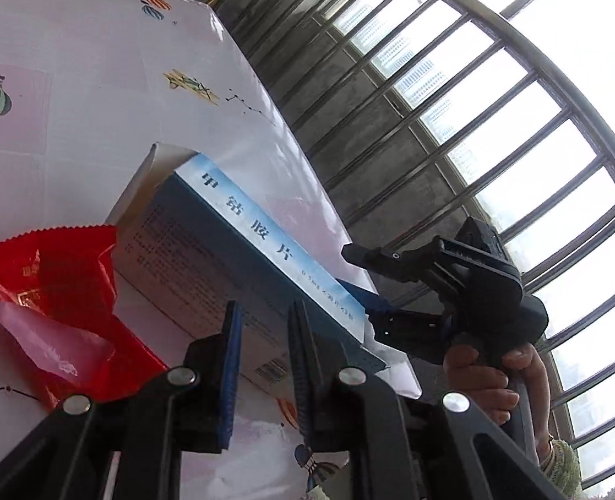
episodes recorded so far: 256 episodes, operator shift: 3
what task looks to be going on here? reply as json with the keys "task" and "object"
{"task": "handling a box with two grippers", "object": "blue-and-white cardboard box"}
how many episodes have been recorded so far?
256 episodes
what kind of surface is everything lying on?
it's a table with a pale, patterned cover, next to a barred window.
At what distance from the camera does the blue-and-white cardboard medicine box at (x=238, y=269) appear? Answer in cm. Roughly is fine.
16
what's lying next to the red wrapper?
a blue-and-white box
Camera distance of the spot at pixel (x=252, y=116)? Answer in cm. Roughly is fine.
40
The blue-and-white cardboard medicine box at (x=238, y=269) is how far from the crumpled red plastic wrapper at (x=62, y=302)? Answer in cm. Roughly is fine.
8
